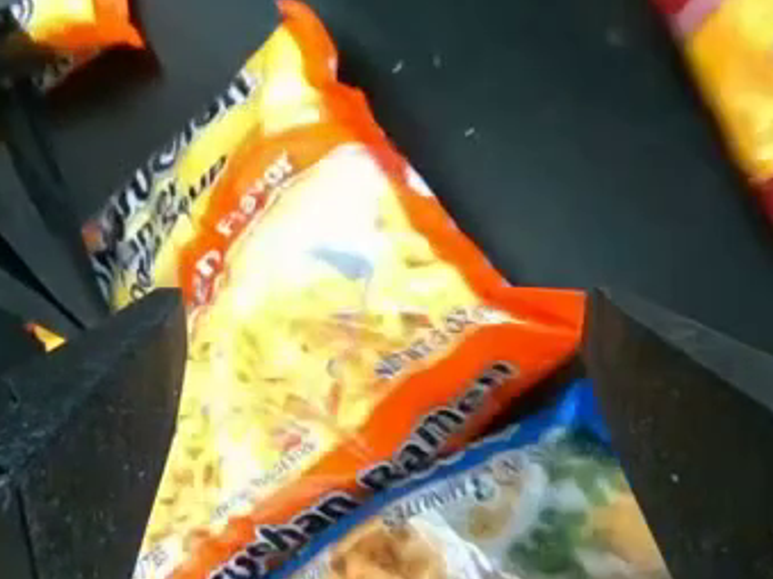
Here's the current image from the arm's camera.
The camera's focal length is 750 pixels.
fingertip plane to the orange packet seen at (x=338, y=288) ... 0.040 metres
the orange packet seen at (x=338, y=288) sideways distance from gripper ... Left 0.010 metres
